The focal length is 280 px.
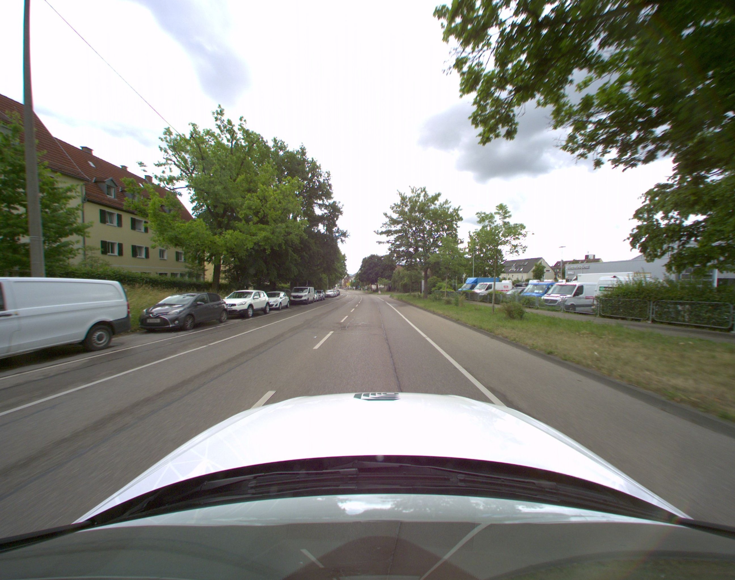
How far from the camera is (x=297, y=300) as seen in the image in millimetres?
29093

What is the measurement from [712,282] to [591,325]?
6.52 m

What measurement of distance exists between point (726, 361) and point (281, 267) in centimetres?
3222

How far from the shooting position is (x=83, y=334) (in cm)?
688

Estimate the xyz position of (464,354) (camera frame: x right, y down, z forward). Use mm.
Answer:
(2123, 1517, 6340)

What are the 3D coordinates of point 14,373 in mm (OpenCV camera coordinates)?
(-6976, 1647, 5363)

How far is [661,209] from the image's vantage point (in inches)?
381

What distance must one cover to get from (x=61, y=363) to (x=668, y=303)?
18.4 m

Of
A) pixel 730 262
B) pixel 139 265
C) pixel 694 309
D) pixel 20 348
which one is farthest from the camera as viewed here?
pixel 139 265

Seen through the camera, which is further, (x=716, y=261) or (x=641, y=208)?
(x=641, y=208)

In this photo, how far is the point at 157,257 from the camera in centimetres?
3328

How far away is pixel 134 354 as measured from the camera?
684 centimetres

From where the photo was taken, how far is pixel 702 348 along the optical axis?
216 inches

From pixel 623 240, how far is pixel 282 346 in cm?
1286

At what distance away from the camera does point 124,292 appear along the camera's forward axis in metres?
8.17

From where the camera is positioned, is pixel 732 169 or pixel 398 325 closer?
pixel 732 169

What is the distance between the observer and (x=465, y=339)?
8238mm

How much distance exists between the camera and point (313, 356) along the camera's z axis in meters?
6.51

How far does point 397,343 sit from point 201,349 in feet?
17.2

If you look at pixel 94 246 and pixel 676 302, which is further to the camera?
pixel 94 246

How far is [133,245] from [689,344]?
4070 centimetres

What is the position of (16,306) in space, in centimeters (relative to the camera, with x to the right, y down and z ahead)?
(-733, 37, 567)

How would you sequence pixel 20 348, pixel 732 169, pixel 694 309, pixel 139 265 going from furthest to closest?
pixel 139 265, pixel 694 309, pixel 20 348, pixel 732 169
